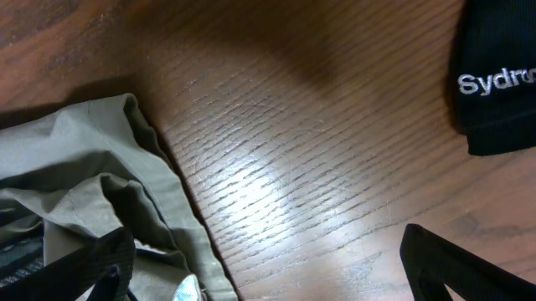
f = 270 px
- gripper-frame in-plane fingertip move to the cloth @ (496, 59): Right 10.0 centimetres, then up 5.8 centimetres.
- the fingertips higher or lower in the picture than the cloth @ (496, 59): Lower.
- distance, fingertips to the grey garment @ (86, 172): 10.5 centimetres.
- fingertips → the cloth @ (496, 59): 12.6 centimetres.
